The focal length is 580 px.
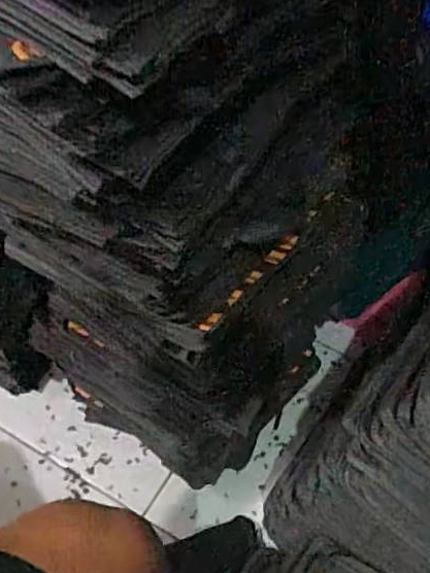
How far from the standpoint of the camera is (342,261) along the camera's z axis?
30.81 inches

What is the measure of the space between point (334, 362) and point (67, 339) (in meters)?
0.48

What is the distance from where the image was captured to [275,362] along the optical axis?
0.88 m

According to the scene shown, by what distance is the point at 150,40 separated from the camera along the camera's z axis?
16.05 inches

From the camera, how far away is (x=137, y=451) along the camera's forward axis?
908mm

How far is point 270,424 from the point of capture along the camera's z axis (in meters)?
0.92

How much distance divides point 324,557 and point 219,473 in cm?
25.8

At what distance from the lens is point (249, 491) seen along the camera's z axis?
0.87 metres

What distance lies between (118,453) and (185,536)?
172 mm

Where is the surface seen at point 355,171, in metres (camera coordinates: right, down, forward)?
(0.170, -0.133, 0.703)

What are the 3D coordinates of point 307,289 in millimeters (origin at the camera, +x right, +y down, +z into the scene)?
(132, 9, 809)

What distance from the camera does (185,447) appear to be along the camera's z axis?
0.87 metres

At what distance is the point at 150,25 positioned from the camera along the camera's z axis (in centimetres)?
39.3

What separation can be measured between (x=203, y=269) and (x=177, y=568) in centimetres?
46.2

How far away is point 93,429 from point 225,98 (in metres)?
0.63

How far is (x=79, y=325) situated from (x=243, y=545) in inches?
15.87

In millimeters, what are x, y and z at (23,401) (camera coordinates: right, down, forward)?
(-323, 202, 995)

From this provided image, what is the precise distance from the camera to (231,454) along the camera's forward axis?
88.5cm
